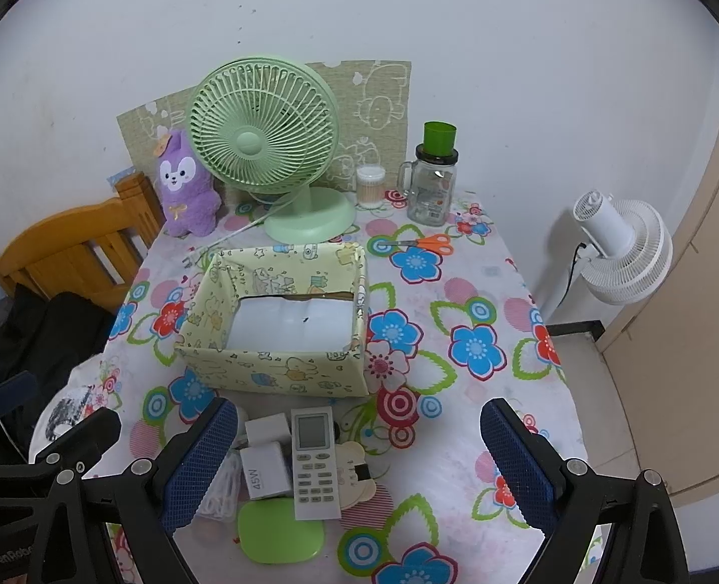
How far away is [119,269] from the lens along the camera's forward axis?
0.689 metres

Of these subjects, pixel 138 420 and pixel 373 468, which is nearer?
pixel 373 468

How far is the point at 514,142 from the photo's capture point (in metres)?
0.564

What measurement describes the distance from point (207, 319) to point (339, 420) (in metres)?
0.196

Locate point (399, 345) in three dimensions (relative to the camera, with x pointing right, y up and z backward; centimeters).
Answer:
(5.1, -6.8, -39.2)

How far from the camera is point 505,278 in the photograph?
0.467m

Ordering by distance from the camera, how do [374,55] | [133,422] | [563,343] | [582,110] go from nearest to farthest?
1. [133,422]
2. [374,55]
3. [582,110]
4. [563,343]

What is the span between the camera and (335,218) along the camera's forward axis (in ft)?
1.790

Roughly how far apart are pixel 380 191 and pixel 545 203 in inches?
18.24

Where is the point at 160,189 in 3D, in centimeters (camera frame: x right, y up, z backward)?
(-39.9, 21.6, -50.6)

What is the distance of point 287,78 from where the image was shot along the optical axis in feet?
0.952

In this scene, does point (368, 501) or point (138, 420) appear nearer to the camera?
point (368, 501)

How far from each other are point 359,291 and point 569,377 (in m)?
1.252

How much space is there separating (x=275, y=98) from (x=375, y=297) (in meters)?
0.301

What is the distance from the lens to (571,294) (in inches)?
40.15

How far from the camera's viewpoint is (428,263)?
49.0 centimetres

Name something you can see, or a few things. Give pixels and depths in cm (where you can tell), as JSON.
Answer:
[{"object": "white remote", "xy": [313, 463], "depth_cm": 26.8}, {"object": "yellow-green patterned box", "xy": [280, 367], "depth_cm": 28.3}, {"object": "green fan", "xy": [265, 138], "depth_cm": 33.8}, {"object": "white fan", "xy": [620, 248]}, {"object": "green flat mirror", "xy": [280, 530]}]

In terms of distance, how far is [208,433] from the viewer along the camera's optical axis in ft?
0.277
